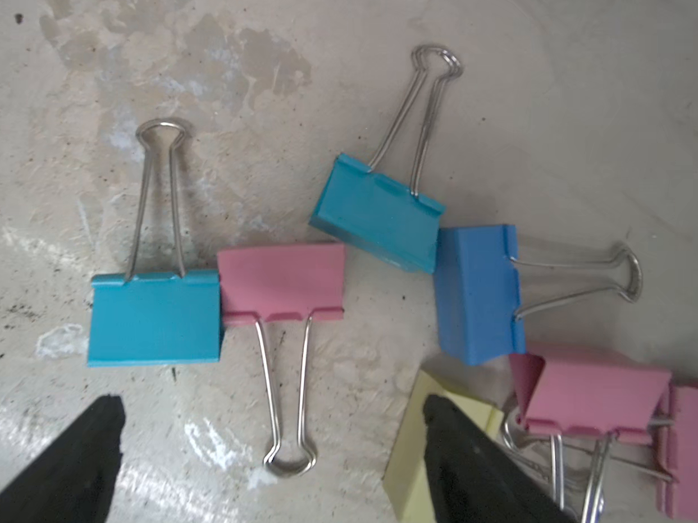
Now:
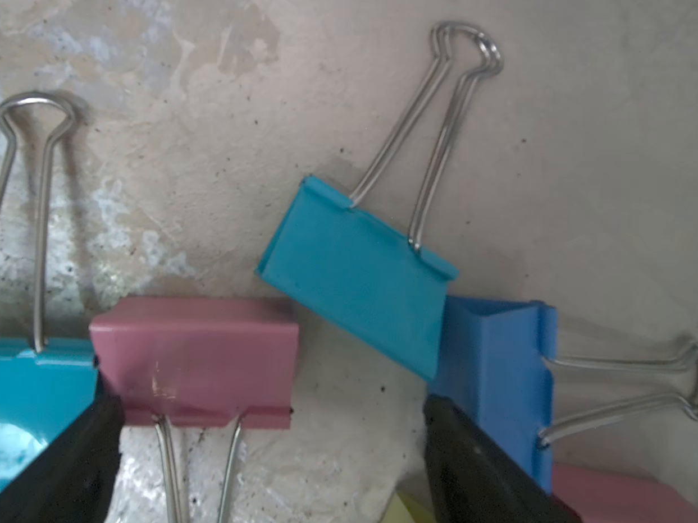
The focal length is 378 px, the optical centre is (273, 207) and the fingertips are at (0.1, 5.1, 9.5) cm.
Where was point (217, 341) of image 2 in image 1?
[294, 260]
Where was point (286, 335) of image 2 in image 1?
[336, 252]
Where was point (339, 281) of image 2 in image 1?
[366, 218]
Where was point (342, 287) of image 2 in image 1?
[369, 221]
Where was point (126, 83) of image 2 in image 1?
[214, 108]
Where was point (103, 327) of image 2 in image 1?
[223, 255]
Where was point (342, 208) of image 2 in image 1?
[364, 173]
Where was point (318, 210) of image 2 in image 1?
[348, 175]
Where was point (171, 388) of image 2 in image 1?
[266, 297]
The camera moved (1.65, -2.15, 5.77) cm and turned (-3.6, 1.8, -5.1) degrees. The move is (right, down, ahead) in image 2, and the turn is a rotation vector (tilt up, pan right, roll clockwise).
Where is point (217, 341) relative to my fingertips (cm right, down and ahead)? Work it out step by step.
In image 1: (294, 260)
Lens distortion: small
With the camera's turn undone = (294, 260) rotated by (3.6, -1.8, 5.1) degrees = (278, 237)
Parallax in y = 237 - 341 = -104 px
Pixels from centre = 237 - 207 = 30 px
Depth = (focal length * move down - pixels from centre * move ahead) / parallax = (378 * (-2.15) - 30 * 5.77) / (-104) = (-812.7 - 173.1) / (-104) = -985.8 / (-104) = 9.5 cm
Right of the camera ≈ -1.4 cm
Down from the camera ≈ 3.1 cm
Offset = (right, down, depth) - fingertips = (-1.4, 3.1, 9.5) - (0.1, 5.1, 9.5) = (-1.5, -2.0, 0.0) cm
Would the fingertips close on that exact spot? maybe
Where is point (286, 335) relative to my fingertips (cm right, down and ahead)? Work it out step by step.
In image 1: (336, 252)
Lens distortion: small
With the camera's turn undone = (336, 252) rotated by (3.6, -1.8, 5.1) degrees = (320, 233)
Parallax in y = 233 - 335 = -102 px
Pixels from centre = 233 - 207 = 26 px
Depth = (focal length * move down - pixels from centre * move ahead) / parallax = (378 * (-2.15) - 26 * 5.77) / (-102) = (-812.7 - 150.02) / (-102) = -962.72 / (-102) = 9.4 cm
Right of the camera ≈ 0.3 cm
Down from the camera ≈ 3.0 cm
Offset = (right, down, depth) - fingertips = (0.3, 3.0, 9.4) - (0.1, 5.1, 9.5) = (0.2, -2.1, -0.1) cm
Would the fingertips close on that exact spot? no
